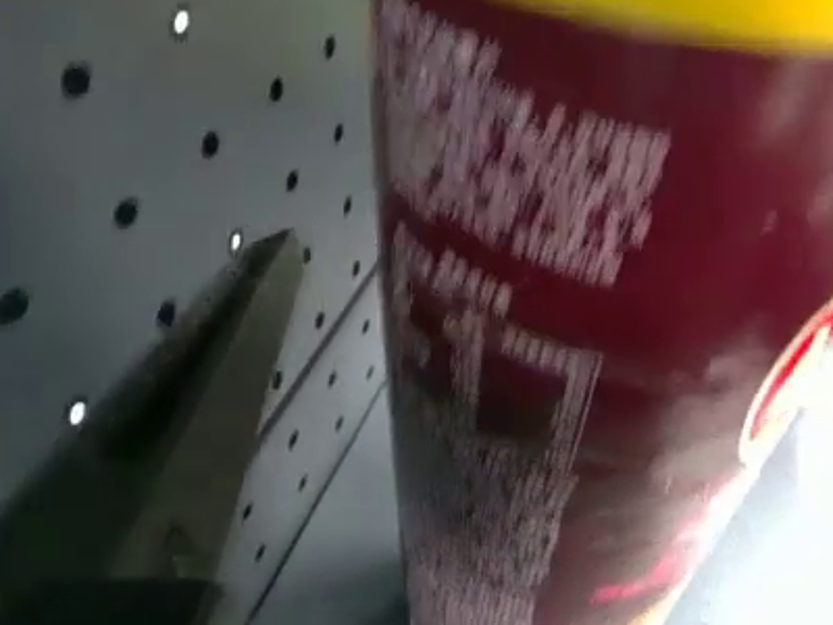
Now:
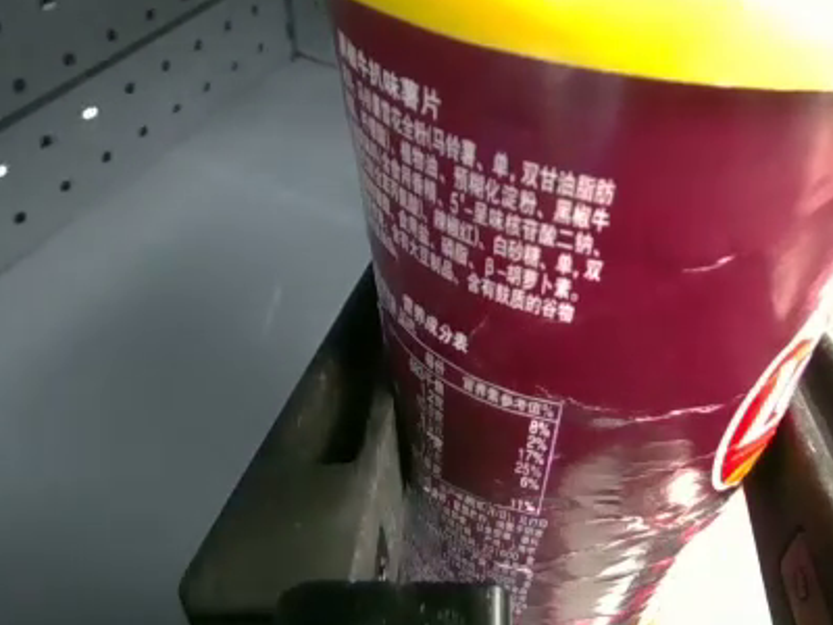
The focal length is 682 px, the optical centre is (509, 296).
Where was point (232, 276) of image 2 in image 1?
hidden
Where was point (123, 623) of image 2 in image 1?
out of view
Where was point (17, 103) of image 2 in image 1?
[355, 288]
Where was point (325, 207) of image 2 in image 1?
hidden
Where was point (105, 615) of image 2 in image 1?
out of view
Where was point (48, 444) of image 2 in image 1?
out of view
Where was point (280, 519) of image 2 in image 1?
on the gripper
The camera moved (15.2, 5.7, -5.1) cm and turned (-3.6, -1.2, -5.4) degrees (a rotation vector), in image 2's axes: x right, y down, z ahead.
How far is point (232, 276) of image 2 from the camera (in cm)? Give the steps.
Same point in image 1: hidden, so can't triangulate
Depth ≈ 28.3 cm
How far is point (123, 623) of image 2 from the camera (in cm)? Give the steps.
Same point in image 1: out of view, so can't triangulate
Depth ≈ 19.6 cm
